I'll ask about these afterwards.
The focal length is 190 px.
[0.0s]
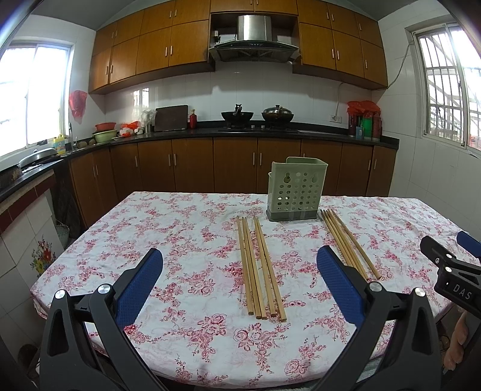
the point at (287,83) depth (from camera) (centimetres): 179.9
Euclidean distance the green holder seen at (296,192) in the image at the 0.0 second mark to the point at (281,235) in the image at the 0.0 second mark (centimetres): 10.5
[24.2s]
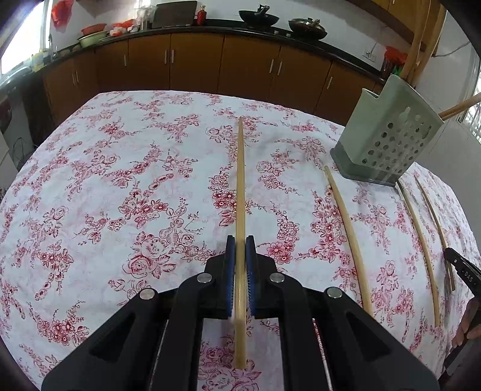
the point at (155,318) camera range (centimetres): 5.2
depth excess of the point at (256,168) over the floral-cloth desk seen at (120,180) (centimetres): 3.9
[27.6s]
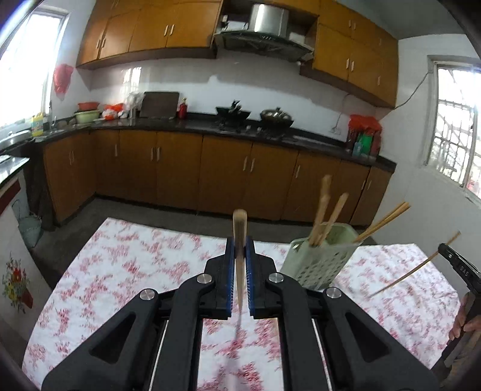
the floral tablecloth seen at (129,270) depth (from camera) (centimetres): 31.0
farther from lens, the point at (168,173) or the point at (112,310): point at (168,173)
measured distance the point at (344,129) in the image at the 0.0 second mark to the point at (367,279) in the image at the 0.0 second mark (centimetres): 222.5
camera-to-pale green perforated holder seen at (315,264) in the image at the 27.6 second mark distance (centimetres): 29.6
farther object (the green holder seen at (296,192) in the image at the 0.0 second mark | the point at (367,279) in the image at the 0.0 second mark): green holder seen at (296,192) in the image at the 0.0 second mark
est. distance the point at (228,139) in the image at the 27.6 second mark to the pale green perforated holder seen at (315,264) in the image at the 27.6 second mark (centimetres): 121.4
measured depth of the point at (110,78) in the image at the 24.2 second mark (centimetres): 105.4
